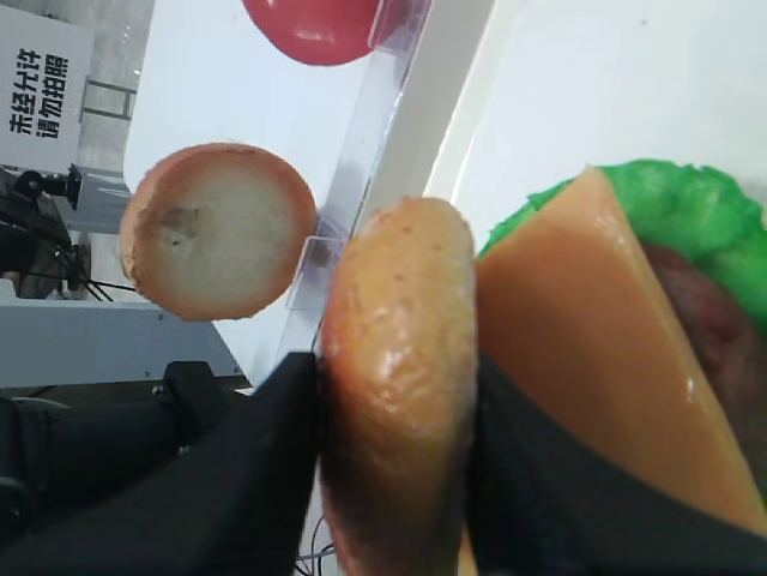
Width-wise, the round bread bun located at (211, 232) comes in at 9.1 centimetres.
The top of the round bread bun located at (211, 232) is 10.3 centimetres above the table.
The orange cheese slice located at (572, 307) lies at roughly 14.1 centimetres from the camera.
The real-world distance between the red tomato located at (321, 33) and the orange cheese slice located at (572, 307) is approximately 18.0 centimetres.
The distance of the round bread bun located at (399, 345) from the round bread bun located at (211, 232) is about 21.7 centimetres.
